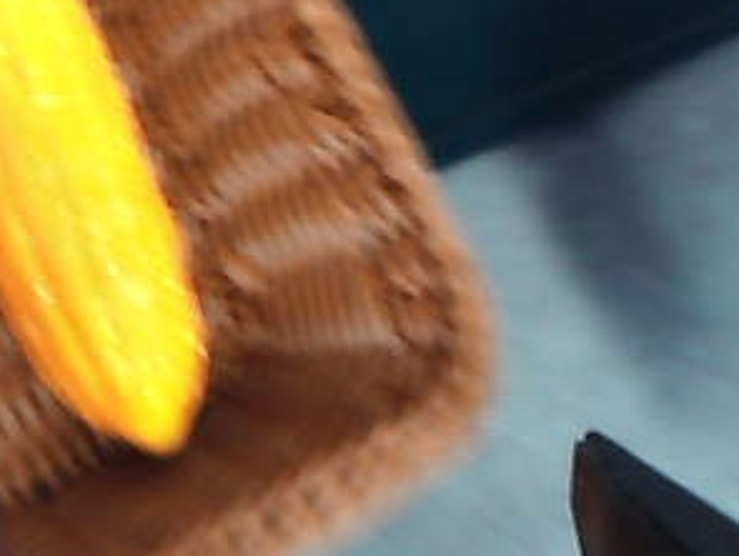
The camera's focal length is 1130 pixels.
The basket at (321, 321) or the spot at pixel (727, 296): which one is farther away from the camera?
spot at pixel (727, 296)
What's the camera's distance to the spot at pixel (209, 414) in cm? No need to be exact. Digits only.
29
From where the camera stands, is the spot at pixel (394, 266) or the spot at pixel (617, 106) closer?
spot at pixel (394, 266)
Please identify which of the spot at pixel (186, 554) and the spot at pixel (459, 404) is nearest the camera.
spot at pixel (186, 554)
